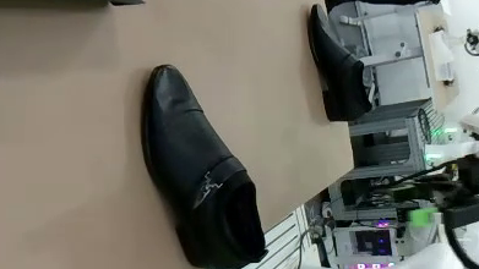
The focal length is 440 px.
the shoe @ [205, 185] actual length = 27 centimetres
camera depth of the shoe @ [205, 185] = 52 centimetres
the shoe @ [205, 185] est. width = 10 centimetres
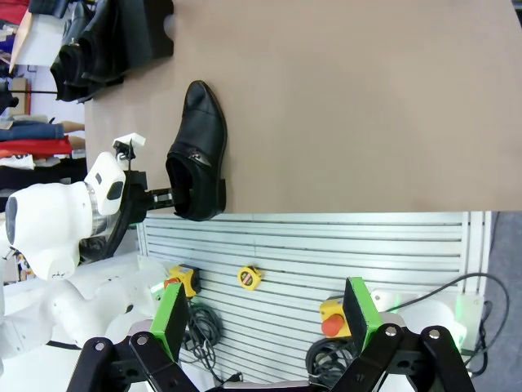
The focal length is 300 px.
camera depth of the shoe @ [194, 157] = 52 centimetres
